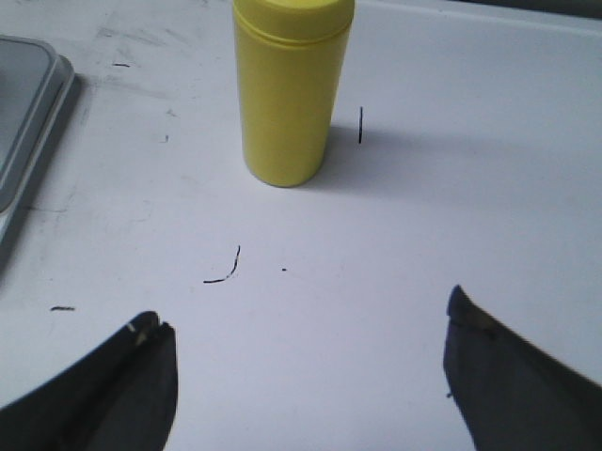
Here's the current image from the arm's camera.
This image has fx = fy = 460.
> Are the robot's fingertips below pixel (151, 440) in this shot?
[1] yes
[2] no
2
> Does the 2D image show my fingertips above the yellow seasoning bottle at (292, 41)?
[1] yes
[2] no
2
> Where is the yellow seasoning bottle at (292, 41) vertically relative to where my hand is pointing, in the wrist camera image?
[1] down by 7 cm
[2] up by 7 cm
2
